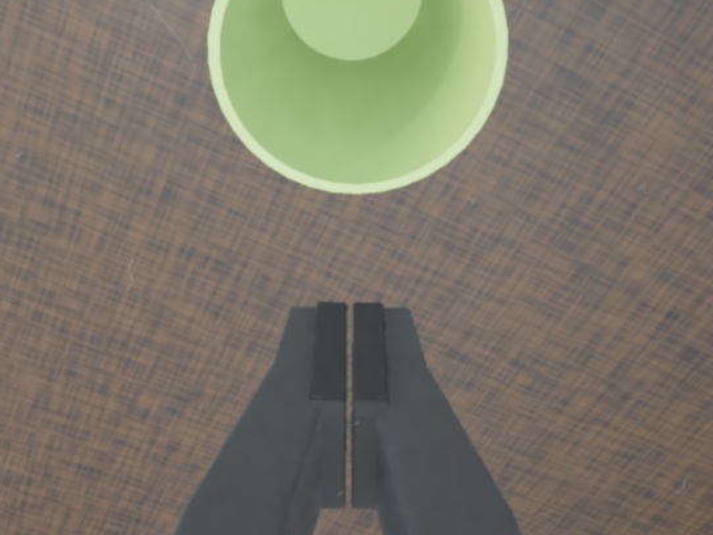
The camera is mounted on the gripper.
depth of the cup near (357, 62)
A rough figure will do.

roughly 297mm

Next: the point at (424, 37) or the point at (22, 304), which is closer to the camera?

the point at (424, 37)

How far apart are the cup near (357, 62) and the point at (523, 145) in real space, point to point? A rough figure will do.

roughly 77mm

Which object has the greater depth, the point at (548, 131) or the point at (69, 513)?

the point at (69, 513)

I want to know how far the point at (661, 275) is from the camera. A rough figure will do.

roughly 358mm

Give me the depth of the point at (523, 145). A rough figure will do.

roughly 323mm

